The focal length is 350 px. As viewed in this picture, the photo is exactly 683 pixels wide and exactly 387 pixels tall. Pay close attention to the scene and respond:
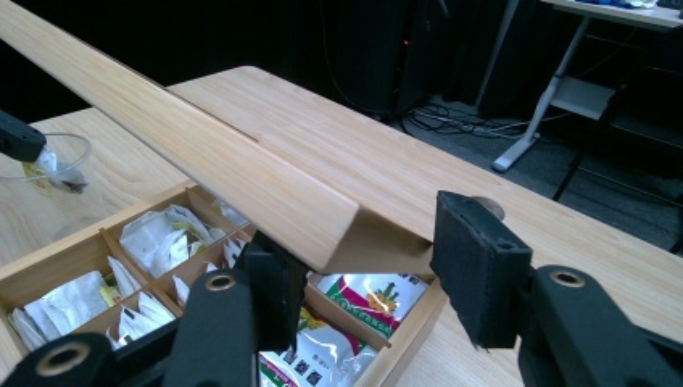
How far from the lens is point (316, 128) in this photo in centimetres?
54.2

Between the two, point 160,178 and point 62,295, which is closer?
point 62,295

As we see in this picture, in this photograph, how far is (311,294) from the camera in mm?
232

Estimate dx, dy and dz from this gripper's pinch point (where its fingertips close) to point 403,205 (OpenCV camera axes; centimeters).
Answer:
(6.7, 0.5, 30.9)

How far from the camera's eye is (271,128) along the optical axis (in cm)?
53.0

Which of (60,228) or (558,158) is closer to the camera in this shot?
(60,228)

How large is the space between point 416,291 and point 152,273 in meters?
0.19

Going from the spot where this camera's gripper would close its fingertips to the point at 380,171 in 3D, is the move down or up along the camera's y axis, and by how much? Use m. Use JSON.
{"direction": "up", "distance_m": 0.039}

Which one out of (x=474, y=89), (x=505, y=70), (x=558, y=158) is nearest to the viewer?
(x=558, y=158)

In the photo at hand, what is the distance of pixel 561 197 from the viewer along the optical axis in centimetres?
158.4

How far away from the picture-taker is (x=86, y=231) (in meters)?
0.25

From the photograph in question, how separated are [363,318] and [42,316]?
21.0cm

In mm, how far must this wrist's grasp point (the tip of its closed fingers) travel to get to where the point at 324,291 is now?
146

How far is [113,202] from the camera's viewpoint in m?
0.38

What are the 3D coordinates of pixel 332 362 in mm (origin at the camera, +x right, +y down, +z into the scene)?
(-4, 97, 203)

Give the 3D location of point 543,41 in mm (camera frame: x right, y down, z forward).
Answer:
(1117, -841, 1904)

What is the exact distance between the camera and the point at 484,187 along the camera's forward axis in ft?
1.53

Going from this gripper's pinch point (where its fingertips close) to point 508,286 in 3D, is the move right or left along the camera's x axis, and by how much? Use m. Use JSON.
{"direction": "right", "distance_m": 0.025}

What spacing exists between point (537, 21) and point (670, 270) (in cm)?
188.0

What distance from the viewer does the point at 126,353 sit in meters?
0.06

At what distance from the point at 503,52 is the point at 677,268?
182.8 cm

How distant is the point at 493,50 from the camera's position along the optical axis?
77.90 inches

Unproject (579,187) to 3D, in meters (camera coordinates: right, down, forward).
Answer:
(1.140, -0.031, 1.655)

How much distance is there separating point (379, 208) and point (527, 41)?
6.441ft

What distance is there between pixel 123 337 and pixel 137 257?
0.07 meters

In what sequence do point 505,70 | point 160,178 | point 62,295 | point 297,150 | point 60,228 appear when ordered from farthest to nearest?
point 505,70 → point 297,150 → point 160,178 → point 60,228 → point 62,295

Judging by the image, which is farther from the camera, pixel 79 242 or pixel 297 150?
pixel 297 150
